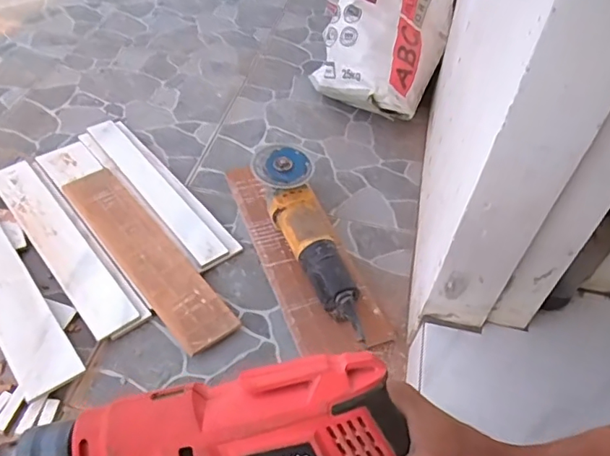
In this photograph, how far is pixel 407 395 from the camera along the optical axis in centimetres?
31.6

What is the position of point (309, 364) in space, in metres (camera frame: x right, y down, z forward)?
(0.003, 0.073, 0.285)

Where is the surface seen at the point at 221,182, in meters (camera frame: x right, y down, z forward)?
(-0.145, -0.078, 0.920)

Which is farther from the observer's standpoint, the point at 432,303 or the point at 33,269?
the point at 33,269

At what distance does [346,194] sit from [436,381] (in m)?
0.415

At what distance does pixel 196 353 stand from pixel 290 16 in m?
0.973

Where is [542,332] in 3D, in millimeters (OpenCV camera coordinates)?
(297, 132, 664)

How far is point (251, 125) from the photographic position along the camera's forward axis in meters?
1.045

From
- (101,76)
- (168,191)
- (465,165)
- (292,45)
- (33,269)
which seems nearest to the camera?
(465,165)

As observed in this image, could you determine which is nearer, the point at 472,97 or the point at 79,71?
the point at 472,97

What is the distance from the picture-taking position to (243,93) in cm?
110.6

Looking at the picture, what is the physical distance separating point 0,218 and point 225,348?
41.5 centimetres

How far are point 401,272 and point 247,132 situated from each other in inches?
16.48

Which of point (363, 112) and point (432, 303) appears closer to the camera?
point (432, 303)

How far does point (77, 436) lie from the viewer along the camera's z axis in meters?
0.274

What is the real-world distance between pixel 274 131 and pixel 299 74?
0.220 meters

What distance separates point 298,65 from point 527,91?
33.78 inches

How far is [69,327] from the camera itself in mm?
700

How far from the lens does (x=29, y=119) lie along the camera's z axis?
100.7 cm

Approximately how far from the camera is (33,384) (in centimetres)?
62.5

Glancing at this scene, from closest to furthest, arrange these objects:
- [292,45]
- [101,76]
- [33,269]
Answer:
[33,269]
[101,76]
[292,45]

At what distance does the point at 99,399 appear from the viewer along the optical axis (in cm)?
64.7

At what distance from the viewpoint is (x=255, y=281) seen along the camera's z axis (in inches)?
30.67
